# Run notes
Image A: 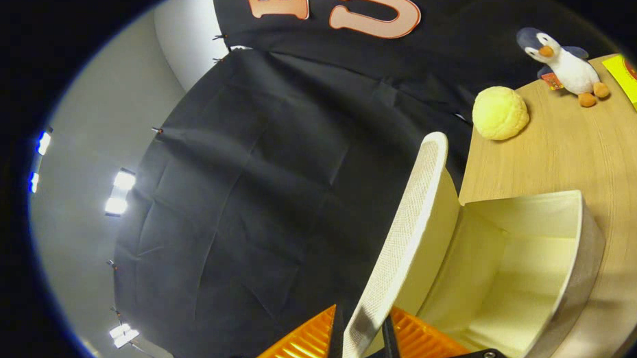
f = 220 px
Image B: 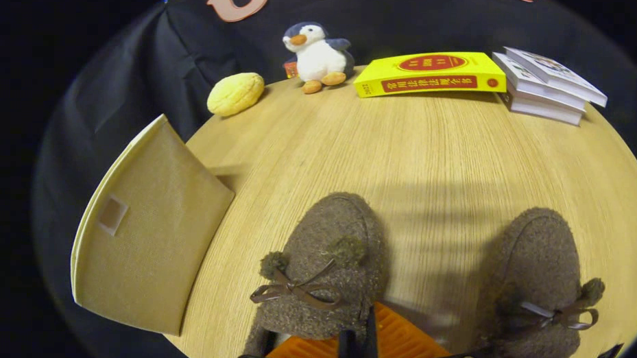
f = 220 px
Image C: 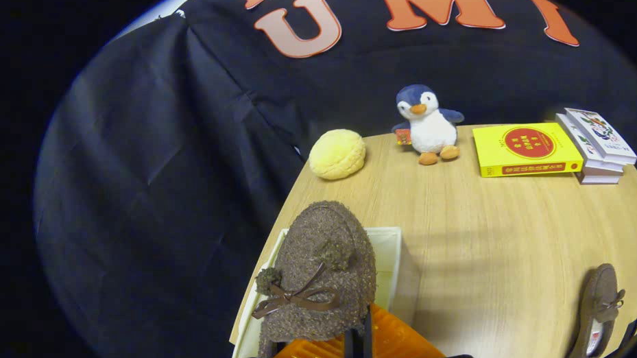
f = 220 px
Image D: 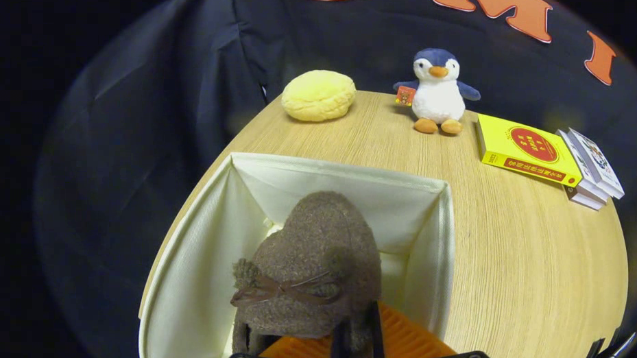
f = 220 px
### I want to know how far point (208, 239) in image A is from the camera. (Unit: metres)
0.715 m

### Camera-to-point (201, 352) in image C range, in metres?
0.483 m

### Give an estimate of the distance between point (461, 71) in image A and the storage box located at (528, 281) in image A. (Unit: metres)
0.854 m

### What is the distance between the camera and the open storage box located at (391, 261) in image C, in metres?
0.217 m

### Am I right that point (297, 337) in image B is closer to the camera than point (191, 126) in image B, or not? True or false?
true

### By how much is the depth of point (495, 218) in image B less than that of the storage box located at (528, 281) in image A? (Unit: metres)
0.038 m

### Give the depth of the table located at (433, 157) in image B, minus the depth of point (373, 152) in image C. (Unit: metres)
-0.425 m

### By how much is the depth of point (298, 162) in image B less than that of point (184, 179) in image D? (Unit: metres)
0.448 m

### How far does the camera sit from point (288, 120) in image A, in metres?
0.916 m

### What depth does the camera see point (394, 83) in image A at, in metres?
0.898 m

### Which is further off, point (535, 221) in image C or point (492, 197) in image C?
point (492, 197) in image C

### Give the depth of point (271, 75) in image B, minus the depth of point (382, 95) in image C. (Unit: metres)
0.132 m

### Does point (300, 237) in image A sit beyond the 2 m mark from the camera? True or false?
false

